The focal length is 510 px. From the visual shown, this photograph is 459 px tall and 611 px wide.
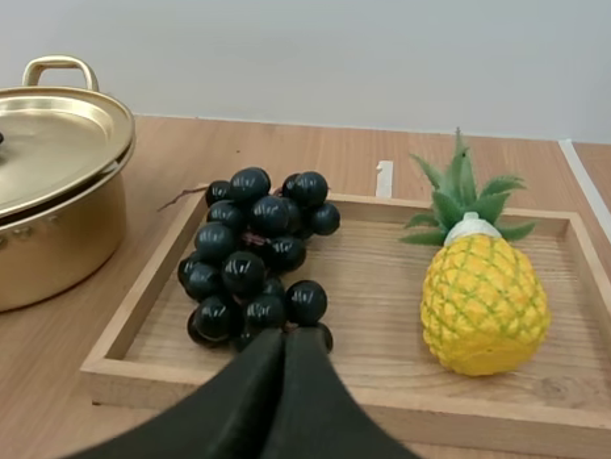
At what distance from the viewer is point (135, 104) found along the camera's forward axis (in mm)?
511

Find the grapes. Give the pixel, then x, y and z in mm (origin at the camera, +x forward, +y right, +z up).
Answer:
[254,261], at (246, -24, -15)

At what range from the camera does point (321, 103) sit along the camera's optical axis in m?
0.476

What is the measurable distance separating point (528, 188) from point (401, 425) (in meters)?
0.246

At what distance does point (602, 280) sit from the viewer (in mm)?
272

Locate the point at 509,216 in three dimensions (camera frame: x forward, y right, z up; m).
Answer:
(0.328, 0.135, 0.009)

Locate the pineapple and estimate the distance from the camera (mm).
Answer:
(485, 300), 215 mm

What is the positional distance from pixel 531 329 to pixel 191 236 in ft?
0.713

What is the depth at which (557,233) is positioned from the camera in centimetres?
32.6

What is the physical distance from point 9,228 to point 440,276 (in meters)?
0.209

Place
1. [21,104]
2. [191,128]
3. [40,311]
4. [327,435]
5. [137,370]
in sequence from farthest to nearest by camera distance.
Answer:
[191,128] → [21,104] → [40,311] → [137,370] → [327,435]

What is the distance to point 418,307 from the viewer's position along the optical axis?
287 millimetres

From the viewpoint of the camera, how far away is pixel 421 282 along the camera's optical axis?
30.2cm

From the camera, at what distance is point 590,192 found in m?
0.384

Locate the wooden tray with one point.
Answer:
[371,410]

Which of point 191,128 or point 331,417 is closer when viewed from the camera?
point 331,417

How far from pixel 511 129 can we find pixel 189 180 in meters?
0.292

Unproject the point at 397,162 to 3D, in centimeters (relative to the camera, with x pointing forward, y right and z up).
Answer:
(43.1, 7.9, 5.8)

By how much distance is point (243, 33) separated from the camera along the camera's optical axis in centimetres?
44.8

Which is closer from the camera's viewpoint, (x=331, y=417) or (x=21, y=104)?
(x=331, y=417)
